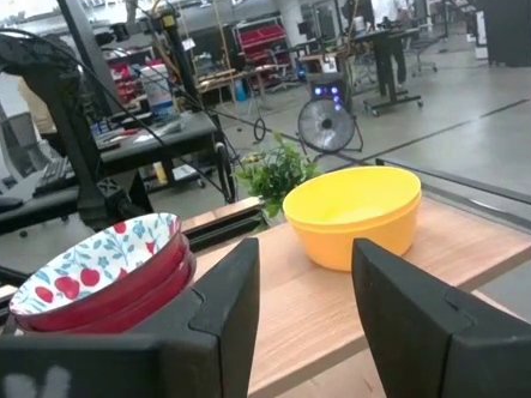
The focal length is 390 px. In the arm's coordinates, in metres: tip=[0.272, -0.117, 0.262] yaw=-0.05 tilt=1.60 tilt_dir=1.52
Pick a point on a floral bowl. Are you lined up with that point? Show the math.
Floral bowl: pixel (106, 271)
Going straight down, the gripper lands: below the image
Error right in the image ≈ -0.164 m
Error up in the image ≈ 0.182 m
Image right, in the arm's axes = (cos(yaw), sin(yaw)) = (cos(-0.05), sin(-0.05)) = (0.999, -0.050)
Image up, in the arm's axes = (-sin(yaw), cos(yaw)) = (0.050, 0.999)
Move = error right × image right + error up × image up = -0.164 × (0.999, -0.050) + 0.182 × (0.050, 0.999) = (-0.155, 0.190) m
Goal = tip + move = (0.272, -0.117) + (-0.155, 0.190) = (0.117, 0.073) m
Distance to move = √((-0.155)² + 0.190²) = 0.245 m
Lined up (within 0.02 m)? 0.245 ≥ 0.02, so no
